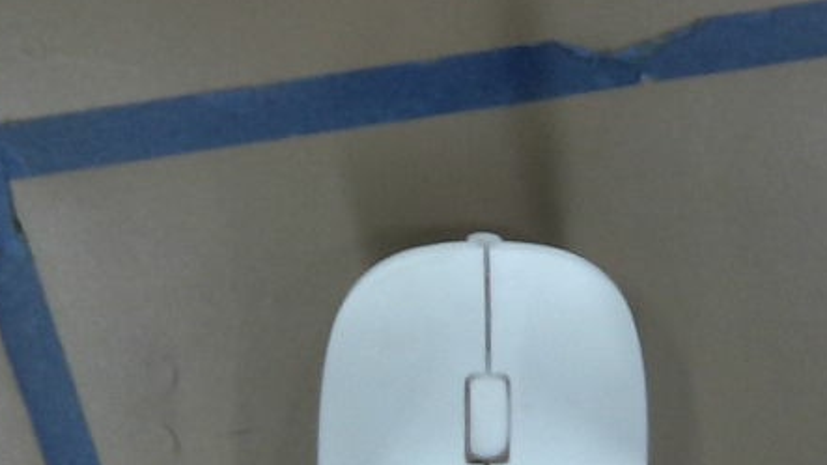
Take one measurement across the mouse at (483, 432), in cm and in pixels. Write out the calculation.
Actual size ≈ 5.7 cm
Edge pixels: (318, 432), (646, 432)
Apparent size = 646 - 318 = 328 px
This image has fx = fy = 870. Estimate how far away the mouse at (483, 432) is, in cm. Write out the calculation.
Distance = focal length × actual size / apparent size = 870 × 5.7 / 328 = 15.1 cm
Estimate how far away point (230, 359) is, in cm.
16.4
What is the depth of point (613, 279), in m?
0.16
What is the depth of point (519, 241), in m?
0.16
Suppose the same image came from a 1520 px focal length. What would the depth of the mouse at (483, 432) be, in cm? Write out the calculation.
Distance = focal length × actual size / apparent size = 1520 × 5.7 / 328 = 26.4 cm
